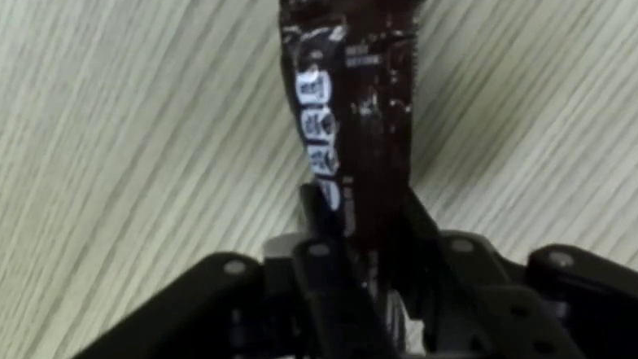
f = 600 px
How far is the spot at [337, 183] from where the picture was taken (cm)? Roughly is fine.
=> 15 cm
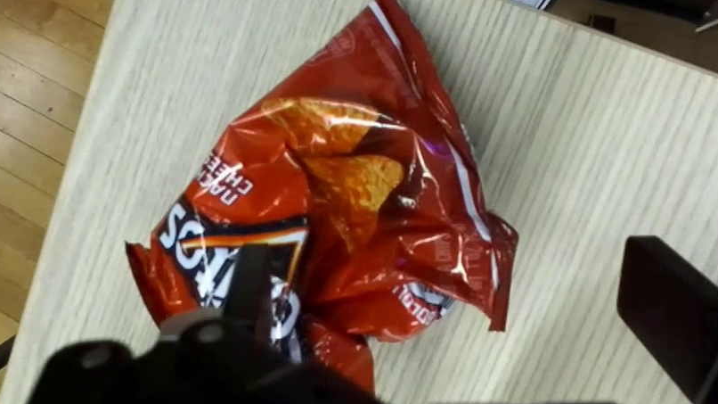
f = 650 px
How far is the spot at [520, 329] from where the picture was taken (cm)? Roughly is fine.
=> 25 cm
